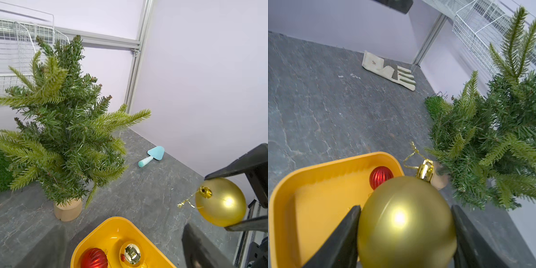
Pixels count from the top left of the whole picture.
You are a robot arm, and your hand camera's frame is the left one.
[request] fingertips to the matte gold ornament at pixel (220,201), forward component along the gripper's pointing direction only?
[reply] 7.0 cm
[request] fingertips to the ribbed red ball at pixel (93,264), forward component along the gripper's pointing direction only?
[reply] 12.3 cm
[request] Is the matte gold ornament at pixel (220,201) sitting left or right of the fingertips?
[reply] right
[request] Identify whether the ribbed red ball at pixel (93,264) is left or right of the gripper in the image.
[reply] left
